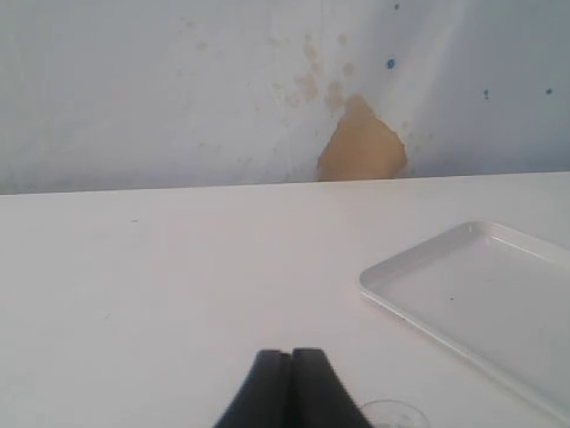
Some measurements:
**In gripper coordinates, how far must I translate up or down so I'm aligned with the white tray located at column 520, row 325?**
The gripper should go 153 mm down.

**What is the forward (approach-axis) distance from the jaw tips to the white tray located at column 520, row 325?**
Approximately 287 mm.

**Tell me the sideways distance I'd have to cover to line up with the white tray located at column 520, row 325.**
Around 178 mm right.

